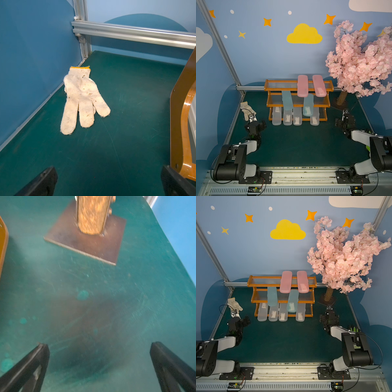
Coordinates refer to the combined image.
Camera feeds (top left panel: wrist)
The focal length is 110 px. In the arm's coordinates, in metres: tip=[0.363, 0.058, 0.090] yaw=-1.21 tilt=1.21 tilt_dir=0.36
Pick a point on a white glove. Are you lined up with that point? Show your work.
White glove: pixel (82, 98)
Where the gripper would land, going straight down: (107, 185)
Offset right in the image ≈ -0.057 m
Offset up in the image ≈ 0.149 m
Image right, in the arm's axes = (cos(yaw), sin(yaw)) = (cos(-1.21), sin(-1.21)) = (0.353, -0.936)
Image up, in the arm's axes = (-sin(yaw), cos(yaw)) = (0.936, 0.353)
Move = offset right × image right + offset up × image up = -0.057 × (0.353, -0.936) + 0.149 × (0.936, 0.353) = (0.119, 0.106) m
Target = tip + move = (0.363, 0.058) + (0.119, 0.106) = (0.482, 0.164) m
Distance to move = √(0.119² + 0.106²) = 0.159 m
Lined up (within 0.02 m)? 0.159 ≥ 0.02, so no
